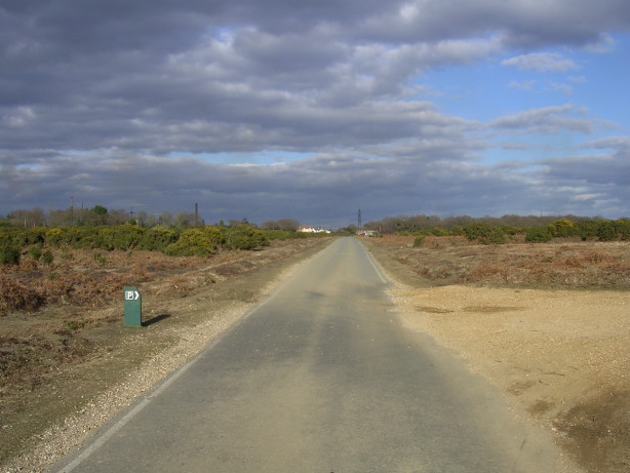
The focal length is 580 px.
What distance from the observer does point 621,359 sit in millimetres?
8324

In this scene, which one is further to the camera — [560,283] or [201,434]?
[560,283]

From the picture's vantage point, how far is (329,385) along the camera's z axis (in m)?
7.70

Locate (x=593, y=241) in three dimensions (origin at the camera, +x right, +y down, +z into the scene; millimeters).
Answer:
(26812, 501, 56004)

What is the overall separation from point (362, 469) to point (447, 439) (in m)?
1.12

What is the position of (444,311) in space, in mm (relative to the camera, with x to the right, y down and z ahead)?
(3433, 1982, 15426)

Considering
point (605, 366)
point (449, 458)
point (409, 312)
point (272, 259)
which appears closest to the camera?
point (449, 458)

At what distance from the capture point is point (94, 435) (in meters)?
5.72

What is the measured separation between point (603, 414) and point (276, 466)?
12.0 ft

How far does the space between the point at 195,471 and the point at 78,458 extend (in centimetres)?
112

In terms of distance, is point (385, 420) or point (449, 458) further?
point (385, 420)

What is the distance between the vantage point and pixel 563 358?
892 cm

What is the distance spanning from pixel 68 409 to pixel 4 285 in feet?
37.7

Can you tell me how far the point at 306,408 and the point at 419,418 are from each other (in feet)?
4.14

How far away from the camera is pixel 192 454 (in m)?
5.21

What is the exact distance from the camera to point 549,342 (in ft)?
33.5

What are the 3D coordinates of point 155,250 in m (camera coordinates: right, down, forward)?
(-11.95, 1.08, 43.84)

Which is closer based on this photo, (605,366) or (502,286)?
(605,366)

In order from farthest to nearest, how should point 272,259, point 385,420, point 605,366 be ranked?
point 272,259
point 605,366
point 385,420

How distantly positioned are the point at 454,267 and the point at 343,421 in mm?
22237

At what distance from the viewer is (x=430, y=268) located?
29376 millimetres

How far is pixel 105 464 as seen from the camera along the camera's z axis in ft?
16.3

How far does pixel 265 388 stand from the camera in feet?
24.8
